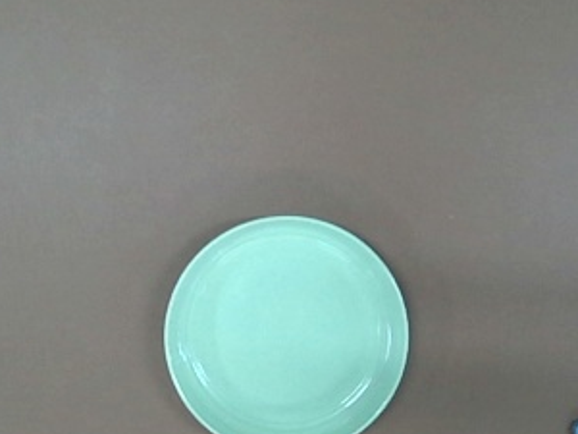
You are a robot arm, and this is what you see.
Question: What's the range from the camera to the spot at 224,259? Use a full sentence.
Answer: From where the picture was taken, the spot at 224,259 is about 0.622 m away.

Question: is the spot at 31,68 further away than 0.4 m from cam
Yes or no?
Answer: yes

Question: Estimate how far from the lens the spot at 216,49 is. Use a full sentence.
Answer: The z-distance from the camera to the spot at 216,49 is 0.625 m.

Question: What distance separates the spot at 29,132 from the camera? Use a full sentence.
Answer: From the look of it, the spot at 29,132 is 0.622 m from the camera.

Question: Check: the spot at 455,361 nearer than 0.4 m to camera? Yes or no?
Answer: no

Question: the depth at the spot at 8,43? Use a full sentence.
Answer: Relative to the camera, the spot at 8,43 sits at a depth of 0.620 m.

